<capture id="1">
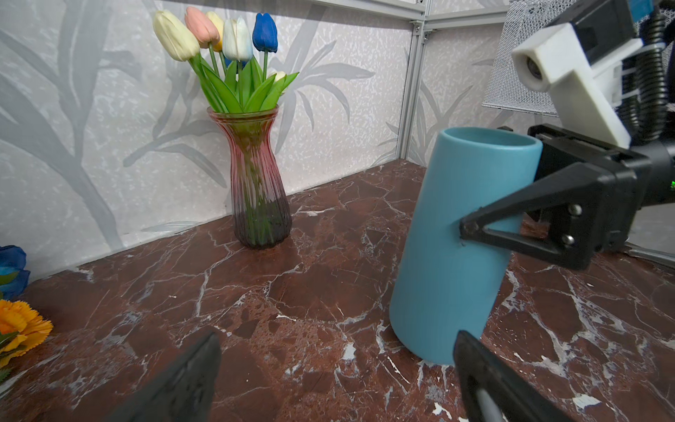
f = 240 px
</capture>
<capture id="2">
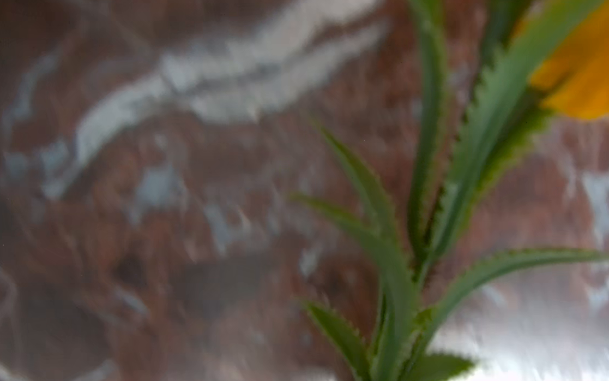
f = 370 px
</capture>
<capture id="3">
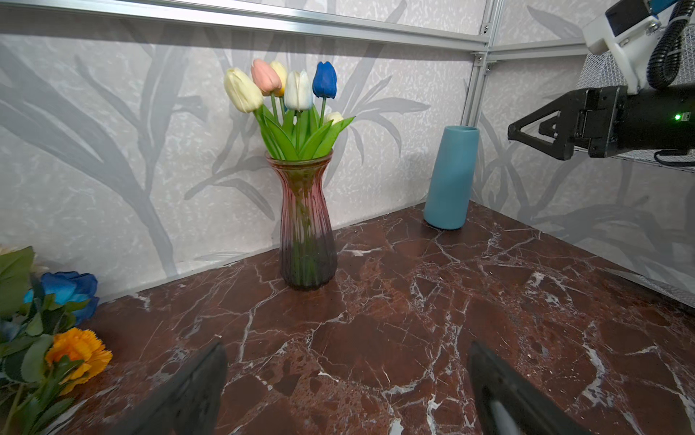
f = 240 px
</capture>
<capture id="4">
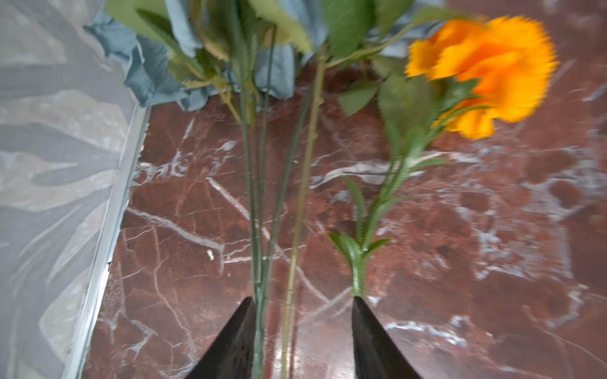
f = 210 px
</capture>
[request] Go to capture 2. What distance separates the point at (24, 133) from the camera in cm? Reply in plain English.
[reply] Seen from the camera, the point at (24, 133) lies at a depth of 9.8 centimeters.
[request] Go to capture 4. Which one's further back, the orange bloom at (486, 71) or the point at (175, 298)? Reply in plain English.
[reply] In terms of distance to the camera, between the orange bloom at (486, 71) and the point at (175, 298) the larger belongs to the point at (175, 298).
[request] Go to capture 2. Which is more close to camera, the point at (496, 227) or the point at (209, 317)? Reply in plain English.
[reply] Depth-wise, of the point at (496, 227) and the point at (209, 317), the nearer is the point at (496, 227).
